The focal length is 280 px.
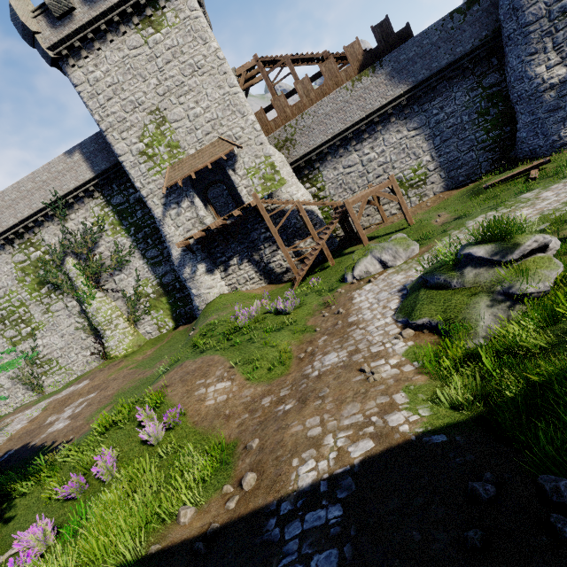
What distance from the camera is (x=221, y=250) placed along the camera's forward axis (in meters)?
21.8

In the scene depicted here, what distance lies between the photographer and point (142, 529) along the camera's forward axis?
4785 millimetres

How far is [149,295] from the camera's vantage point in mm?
24984

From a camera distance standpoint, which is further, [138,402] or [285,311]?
[285,311]

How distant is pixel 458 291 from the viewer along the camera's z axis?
7.42m

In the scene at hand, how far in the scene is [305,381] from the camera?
7766mm

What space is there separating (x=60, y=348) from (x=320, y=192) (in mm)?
26916

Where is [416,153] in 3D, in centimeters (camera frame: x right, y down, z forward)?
(972, -946, 2067)

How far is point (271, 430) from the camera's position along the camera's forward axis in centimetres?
633

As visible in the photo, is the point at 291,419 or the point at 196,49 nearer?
the point at 291,419

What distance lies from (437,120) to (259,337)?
64.7 feet

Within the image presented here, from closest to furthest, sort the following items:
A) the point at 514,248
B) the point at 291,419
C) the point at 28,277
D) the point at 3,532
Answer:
1. the point at 291,419
2. the point at 514,248
3. the point at 3,532
4. the point at 28,277

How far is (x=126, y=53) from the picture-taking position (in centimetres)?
1862

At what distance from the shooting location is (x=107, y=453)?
26.4 ft

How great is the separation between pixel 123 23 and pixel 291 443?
25843 mm

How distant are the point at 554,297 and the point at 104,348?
2903 centimetres

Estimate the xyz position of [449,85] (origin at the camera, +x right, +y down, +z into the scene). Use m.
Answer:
(11.08, -13.20, 18.91)

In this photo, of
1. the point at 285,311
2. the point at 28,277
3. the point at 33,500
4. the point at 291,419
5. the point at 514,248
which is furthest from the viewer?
the point at 28,277

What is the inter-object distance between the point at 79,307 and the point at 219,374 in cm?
2185

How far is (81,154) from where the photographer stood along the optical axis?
22094 mm

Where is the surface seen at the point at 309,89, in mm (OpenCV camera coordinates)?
(1927, -14340, 20906)

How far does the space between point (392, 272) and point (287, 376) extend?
23.1 feet

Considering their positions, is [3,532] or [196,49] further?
[196,49]
